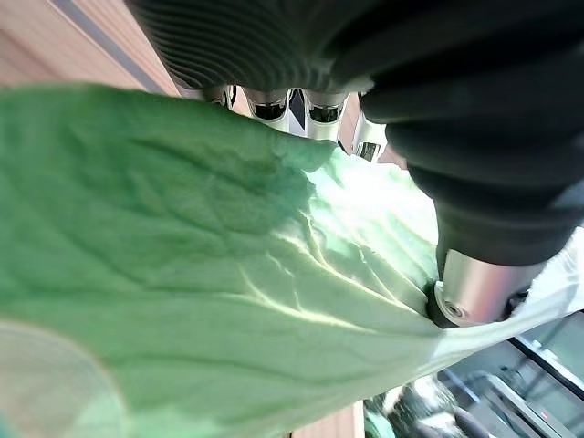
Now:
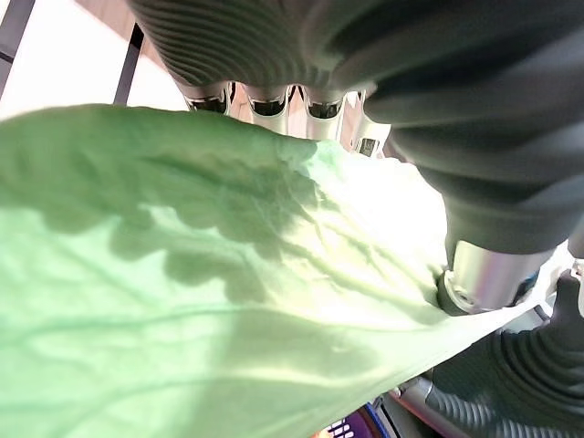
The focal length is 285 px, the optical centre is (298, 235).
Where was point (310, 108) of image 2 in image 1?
on the gripper
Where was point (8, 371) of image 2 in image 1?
out of view
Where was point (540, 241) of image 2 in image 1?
on the gripper
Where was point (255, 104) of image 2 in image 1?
on the gripper
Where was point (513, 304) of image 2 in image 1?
on the gripper
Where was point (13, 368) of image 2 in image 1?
out of view
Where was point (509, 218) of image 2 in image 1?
on the gripper
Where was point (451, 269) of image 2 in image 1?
on the gripper
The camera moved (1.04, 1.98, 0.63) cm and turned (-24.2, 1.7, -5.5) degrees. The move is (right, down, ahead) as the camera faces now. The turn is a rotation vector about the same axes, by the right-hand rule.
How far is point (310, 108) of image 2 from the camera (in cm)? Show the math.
Match in image 1: it moves with the camera, so can't triangulate
Depth by eye ~ 12.8 cm
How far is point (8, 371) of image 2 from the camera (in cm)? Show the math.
Match in image 1: out of view, so can't triangulate
Depth by eye ~ 8.4 cm
